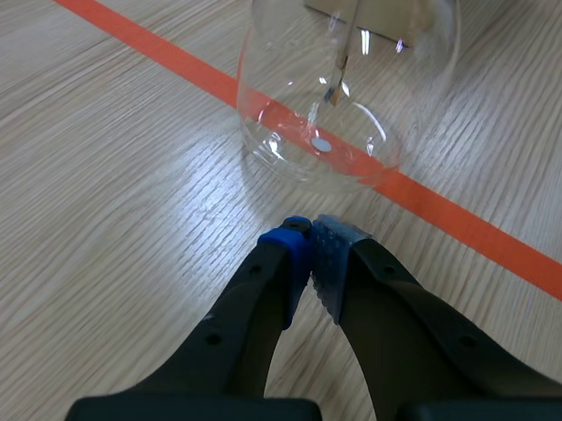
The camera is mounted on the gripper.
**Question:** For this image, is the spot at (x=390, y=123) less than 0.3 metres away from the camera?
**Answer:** yes

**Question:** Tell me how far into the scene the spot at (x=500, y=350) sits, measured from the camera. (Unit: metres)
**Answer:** I'd say 0.064 metres.

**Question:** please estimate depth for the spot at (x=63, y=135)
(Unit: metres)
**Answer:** About 0.189 metres.

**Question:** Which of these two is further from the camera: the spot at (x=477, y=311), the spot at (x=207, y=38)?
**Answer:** The more distant is the spot at (x=207, y=38).

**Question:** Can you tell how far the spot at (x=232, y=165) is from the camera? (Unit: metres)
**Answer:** It's roughly 0.188 metres from the lens.

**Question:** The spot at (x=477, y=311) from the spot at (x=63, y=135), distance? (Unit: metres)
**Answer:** Just about 0.222 metres.

